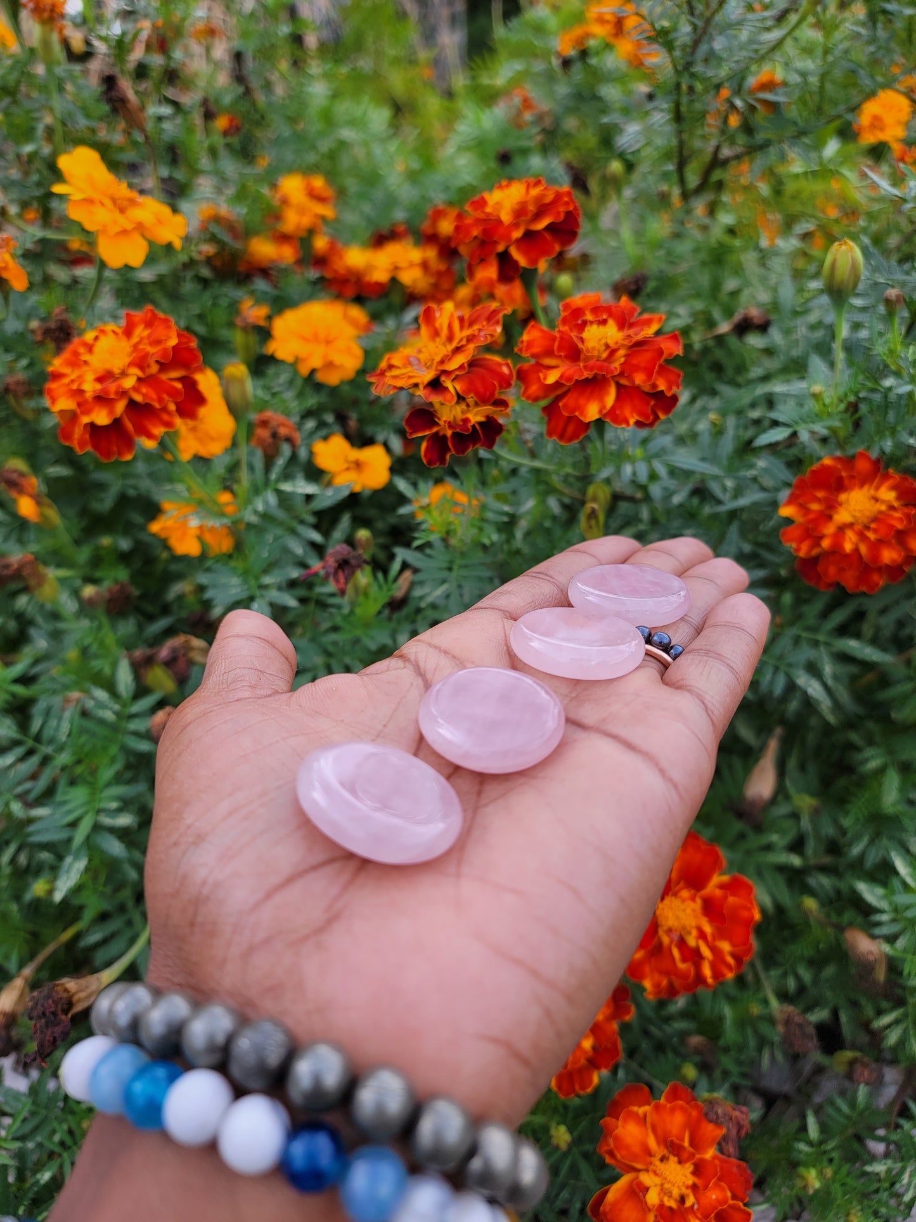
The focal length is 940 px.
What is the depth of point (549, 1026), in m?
0.134
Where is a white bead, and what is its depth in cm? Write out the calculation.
Location: (253, 1134)
Endpoints: (238, 1173), (269, 1095)
Apparent span = √((269 − 238)² + (1173 − 1095)²) = 84 px
Physical span ≈ 1.1 cm
Depth = focal length × physical span / apparent span = 940 × 1.1 / 84 = 12.3 cm
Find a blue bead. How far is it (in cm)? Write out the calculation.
Location: (115, 1077)
Endpoints: (98, 1108), (132, 1044)
Apparent span = √((132 − 98)² + (1108 − 1044)²) = 72 px
Physical span ≈ 1.1 cm
Depth = focal length × physical span / apparent span = 940 × 1.1 / 72 = 14.4 cm
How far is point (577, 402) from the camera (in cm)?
19.4
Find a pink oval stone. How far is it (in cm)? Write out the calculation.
Location: (379, 802)
Endpoints: (299, 771), (458, 832)
Apparent span = √((458 − 299)² + (832 − 771)²) = 170 px
Physical span ≈ 2.6 cm
Depth = focal length × physical span / apparent span = 940 × 2.6 / 170 = 14.4 cm
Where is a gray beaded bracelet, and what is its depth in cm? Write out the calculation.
Location: (325, 1089)
Endpoints: (101, 994), (545, 1181)
Apparent span = √((545 − 101)² + (1181 − 994)²) = 482 px
Physical span ≈ 6.4 cm
Depth = focal length × physical span / apparent span = 940 × 6.4 / 482 = 12.5 cm
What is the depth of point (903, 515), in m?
0.201
